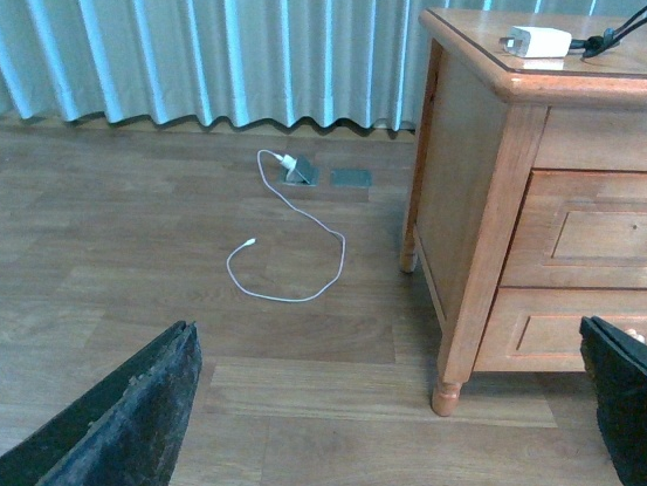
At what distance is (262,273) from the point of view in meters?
1.019

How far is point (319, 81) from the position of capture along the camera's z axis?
1663mm

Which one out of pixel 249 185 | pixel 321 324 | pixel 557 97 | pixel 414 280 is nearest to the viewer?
pixel 557 97

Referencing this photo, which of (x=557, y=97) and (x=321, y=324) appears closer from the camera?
(x=557, y=97)

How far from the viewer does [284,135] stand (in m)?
1.739

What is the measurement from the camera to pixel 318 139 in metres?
1.703

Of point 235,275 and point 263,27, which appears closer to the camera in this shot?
point 235,275

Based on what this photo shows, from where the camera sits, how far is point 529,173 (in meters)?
0.467

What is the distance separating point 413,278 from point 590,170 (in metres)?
0.570

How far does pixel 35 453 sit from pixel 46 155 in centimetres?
176.4

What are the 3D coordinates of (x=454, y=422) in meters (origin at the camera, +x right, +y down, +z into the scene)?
(0.200, 0.273, 0.702)

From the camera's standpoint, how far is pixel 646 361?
0.261 ft

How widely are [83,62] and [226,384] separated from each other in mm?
1381

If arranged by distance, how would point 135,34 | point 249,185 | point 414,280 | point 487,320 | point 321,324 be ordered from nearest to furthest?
point 487,320, point 321,324, point 414,280, point 249,185, point 135,34

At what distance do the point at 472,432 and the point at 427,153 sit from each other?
459 millimetres

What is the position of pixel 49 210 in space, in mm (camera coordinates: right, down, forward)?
(-722, -86, 1245)

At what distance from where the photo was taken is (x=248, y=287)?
3.218ft

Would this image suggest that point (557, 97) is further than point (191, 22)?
No

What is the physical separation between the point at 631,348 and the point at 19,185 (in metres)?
1.602

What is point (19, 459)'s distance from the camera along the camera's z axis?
64mm

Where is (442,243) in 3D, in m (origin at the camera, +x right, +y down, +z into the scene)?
(0.178, 0.000, 0.693)

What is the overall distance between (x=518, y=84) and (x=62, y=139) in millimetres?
1695

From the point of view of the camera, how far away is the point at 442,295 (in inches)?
27.39
